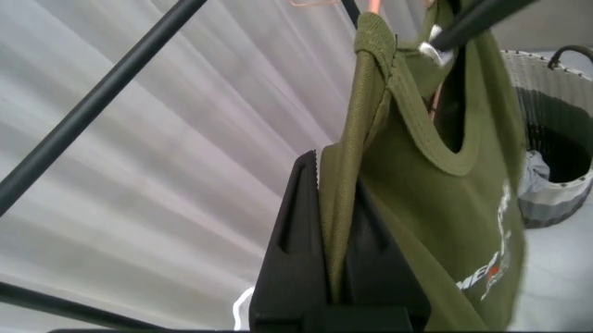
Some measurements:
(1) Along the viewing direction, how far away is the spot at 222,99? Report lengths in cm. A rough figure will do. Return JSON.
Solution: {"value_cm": 112}
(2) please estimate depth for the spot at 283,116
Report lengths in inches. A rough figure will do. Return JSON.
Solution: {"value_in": 51}
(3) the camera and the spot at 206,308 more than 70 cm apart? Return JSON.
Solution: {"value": true}
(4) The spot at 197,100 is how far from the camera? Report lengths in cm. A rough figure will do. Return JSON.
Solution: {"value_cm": 107}
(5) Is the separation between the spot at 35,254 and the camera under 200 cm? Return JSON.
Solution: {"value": true}
